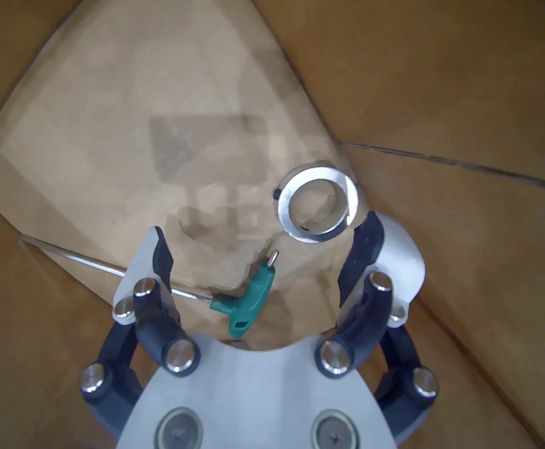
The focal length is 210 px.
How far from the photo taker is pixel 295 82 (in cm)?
11.3

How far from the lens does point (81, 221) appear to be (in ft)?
0.45

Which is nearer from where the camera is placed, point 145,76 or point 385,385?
point 385,385

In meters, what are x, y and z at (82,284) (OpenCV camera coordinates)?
(-0.151, 0.057, 0.158)

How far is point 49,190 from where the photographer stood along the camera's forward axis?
0.13 meters

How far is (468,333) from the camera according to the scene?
4.08 inches

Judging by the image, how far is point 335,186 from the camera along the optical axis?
13.4 cm

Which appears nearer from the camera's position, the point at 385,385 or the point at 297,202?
the point at 385,385

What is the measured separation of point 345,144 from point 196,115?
3.45 inches

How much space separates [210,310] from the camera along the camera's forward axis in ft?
0.57

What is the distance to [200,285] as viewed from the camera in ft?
0.54

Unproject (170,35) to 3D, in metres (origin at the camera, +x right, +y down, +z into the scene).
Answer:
(-0.050, -0.094, 0.101)

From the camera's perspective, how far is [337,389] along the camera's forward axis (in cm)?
5.2

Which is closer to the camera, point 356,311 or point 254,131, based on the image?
point 356,311

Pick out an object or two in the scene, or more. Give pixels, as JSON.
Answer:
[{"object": "ring", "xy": [315, 234]}]

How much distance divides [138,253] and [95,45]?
11.3cm

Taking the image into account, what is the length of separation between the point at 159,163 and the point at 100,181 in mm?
42

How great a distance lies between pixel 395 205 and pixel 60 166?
0.20 meters
